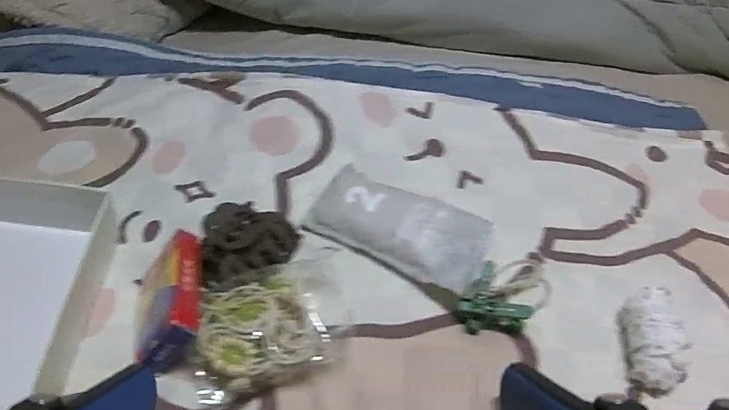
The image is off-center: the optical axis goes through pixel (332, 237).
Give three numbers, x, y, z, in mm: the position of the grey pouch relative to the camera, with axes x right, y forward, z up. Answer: [70, 394, -1]
